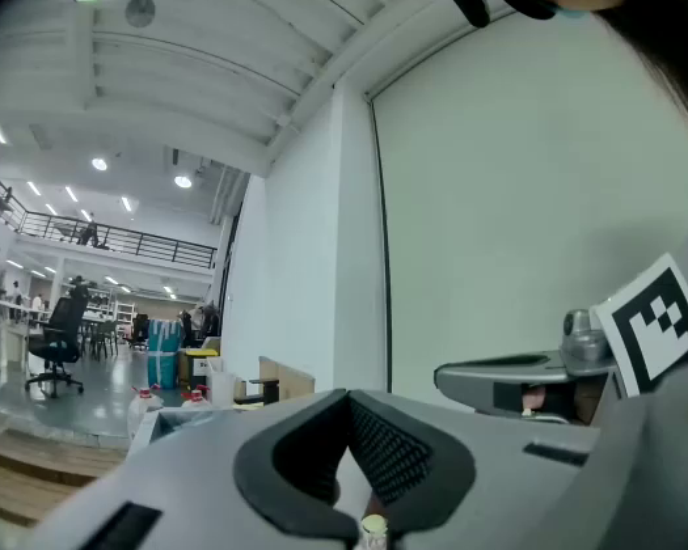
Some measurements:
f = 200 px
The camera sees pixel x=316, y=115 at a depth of 52 inches.
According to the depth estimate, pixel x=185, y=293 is 229 inches from the camera.
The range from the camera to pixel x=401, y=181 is 31 inches.
